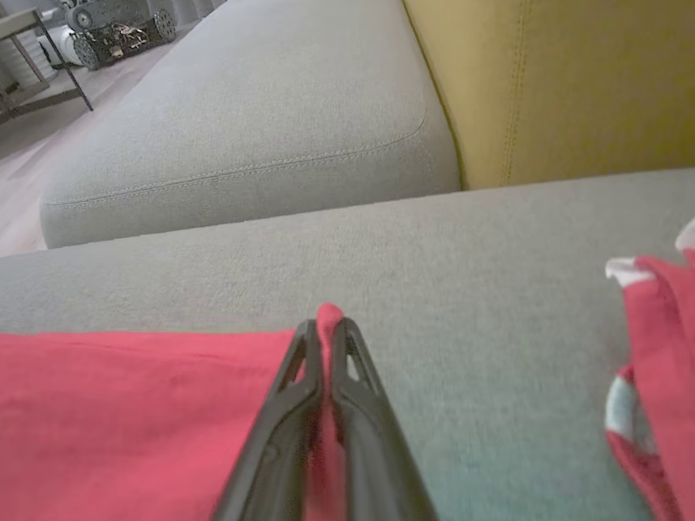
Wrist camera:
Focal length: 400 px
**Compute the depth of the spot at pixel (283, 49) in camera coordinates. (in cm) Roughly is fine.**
Around 68 centimeters.

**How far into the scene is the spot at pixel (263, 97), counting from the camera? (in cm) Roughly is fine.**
Around 54 centimeters.

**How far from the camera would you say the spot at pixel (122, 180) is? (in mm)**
Around 493 millimeters.

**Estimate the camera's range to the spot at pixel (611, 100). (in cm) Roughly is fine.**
Around 36 centimeters.

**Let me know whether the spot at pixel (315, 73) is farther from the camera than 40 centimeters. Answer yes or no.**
Yes.

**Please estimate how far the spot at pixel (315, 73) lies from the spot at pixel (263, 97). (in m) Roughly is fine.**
Around 0.09 meters.

